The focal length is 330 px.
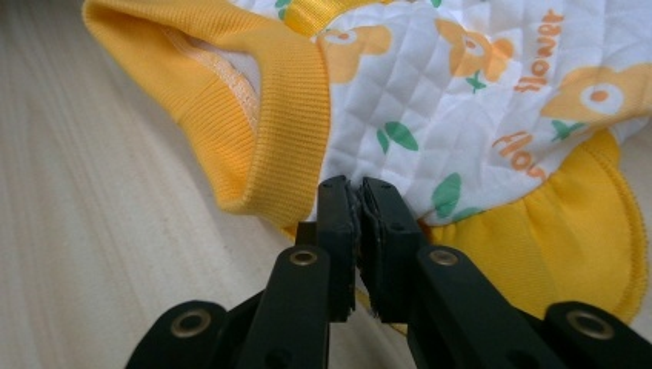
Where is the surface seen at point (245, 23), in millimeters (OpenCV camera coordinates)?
(-26, -52, 108)

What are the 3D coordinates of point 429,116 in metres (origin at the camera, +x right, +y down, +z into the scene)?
(0.033, -0.022, 0.104)

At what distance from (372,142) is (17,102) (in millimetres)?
171

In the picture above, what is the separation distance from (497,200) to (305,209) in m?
0.057

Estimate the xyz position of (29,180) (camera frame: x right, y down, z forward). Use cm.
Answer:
(-12.4, -0.2, 14.0)

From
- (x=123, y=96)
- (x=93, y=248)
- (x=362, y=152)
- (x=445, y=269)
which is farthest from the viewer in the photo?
(x=123, y=96)

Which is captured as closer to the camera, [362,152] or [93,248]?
[362,152]

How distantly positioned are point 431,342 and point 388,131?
0.189 ft

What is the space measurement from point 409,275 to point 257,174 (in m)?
0.046

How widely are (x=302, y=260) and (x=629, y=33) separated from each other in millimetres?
126

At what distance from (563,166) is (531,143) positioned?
0.055 feet

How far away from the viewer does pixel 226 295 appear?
0.114 m

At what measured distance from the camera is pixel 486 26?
12.5 cm

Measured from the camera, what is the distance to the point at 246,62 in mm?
105

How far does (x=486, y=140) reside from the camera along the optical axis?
3.97 inches

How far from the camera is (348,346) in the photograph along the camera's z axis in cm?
10.5

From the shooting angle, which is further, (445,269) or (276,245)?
(276,245)

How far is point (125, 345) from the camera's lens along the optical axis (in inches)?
4.41

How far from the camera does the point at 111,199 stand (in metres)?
0.133

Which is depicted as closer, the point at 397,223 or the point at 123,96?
the point at 397,223

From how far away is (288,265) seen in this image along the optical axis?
69 mm

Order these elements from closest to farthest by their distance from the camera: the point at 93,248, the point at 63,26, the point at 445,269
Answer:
the point at 445,269
the point at 93,248
the point at 63,26

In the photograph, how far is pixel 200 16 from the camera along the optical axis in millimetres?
108
